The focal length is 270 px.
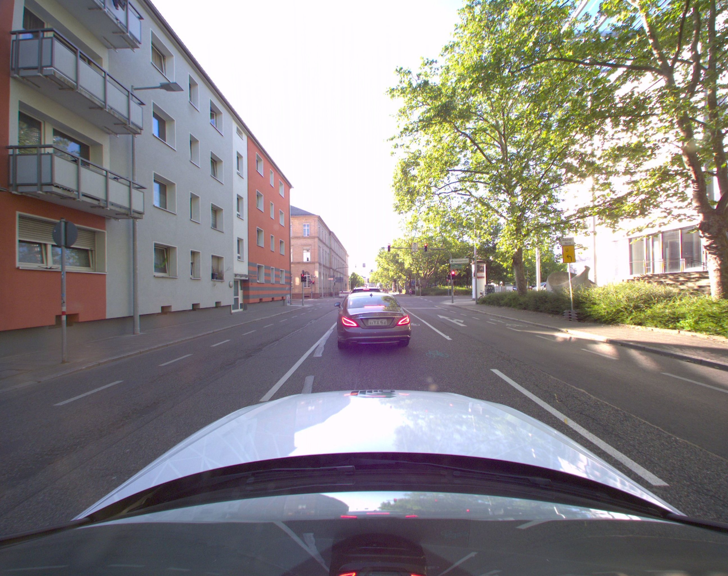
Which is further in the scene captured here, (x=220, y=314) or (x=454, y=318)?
(x=220, y=314)

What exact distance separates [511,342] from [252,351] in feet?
23.2

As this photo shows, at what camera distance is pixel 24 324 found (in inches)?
261

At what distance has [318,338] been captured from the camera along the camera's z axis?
8.76 metres

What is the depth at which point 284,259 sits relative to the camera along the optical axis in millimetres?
26487

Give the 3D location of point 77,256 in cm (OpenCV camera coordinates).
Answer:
(-906, -93, 846)

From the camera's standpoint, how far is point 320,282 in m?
47.6

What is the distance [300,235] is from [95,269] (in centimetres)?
3741

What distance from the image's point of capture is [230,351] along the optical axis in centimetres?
715

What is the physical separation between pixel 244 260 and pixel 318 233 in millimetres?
28058

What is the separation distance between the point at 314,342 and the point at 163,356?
3725 millimetres

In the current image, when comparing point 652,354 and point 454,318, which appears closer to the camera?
point 652,354

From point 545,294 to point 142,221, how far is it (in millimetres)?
18358

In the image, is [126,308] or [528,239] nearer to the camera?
[126,308]

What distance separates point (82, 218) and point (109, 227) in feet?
2.58

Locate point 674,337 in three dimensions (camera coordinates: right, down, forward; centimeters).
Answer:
(817, 133, 728)

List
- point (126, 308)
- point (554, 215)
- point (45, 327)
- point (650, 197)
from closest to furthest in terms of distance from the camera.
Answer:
point (45, 327), point (650, 197), point (126, 308), point (554, 215)

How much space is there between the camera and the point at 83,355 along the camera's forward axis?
6662 mm

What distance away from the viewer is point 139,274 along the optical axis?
9905 mm

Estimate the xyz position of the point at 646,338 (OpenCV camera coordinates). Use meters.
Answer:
(7.56, 1.40, 7.43)

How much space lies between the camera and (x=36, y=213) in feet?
22.7

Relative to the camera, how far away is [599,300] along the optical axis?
10587mm

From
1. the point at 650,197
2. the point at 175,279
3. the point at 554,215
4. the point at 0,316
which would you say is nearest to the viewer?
the point at 0,316
